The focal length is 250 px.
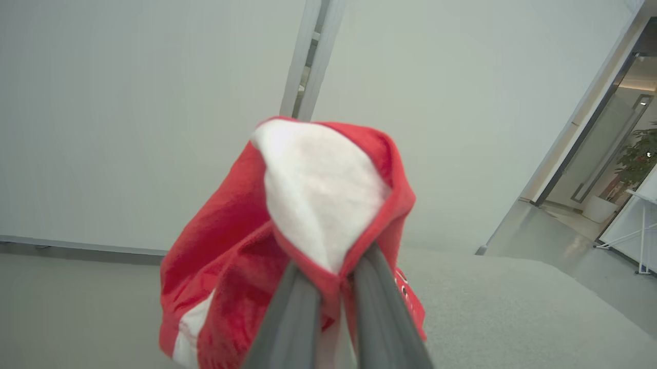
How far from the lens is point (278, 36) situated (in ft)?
1.900

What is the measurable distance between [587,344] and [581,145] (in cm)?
410.4

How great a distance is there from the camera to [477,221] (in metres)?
1.087

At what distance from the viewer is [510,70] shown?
78.7 cm

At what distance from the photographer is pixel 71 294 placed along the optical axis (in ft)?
1.864

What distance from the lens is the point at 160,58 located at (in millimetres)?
534

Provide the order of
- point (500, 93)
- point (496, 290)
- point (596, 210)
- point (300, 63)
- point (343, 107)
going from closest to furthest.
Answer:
point (496, 290) → point (300, 63) → point (343, 107) → point (500, 93) → point (596, 210)

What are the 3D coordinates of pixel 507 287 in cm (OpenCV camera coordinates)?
(41.6, 24.2, 57.1)

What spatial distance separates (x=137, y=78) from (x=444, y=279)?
783mm

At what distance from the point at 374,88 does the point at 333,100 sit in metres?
0.122

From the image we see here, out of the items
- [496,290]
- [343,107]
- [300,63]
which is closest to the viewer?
[496,290]

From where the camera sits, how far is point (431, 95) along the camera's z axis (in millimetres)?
752

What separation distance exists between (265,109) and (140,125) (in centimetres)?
29.2

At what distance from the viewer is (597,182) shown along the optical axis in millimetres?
3599

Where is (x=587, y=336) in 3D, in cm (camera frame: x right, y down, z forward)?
(54.1, 32.0, 49.1)

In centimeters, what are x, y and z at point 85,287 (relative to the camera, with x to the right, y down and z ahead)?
(-59.7, 25.7, 59.5)

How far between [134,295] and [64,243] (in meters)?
0.277

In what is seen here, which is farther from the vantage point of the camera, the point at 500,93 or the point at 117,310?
the point at 500,93

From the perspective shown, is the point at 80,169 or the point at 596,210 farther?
the point at 596,210

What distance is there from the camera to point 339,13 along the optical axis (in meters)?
0.593

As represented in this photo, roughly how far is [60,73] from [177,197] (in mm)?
359

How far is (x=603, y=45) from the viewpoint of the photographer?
83.9 centimetres

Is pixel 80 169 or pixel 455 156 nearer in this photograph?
pixel 80 169
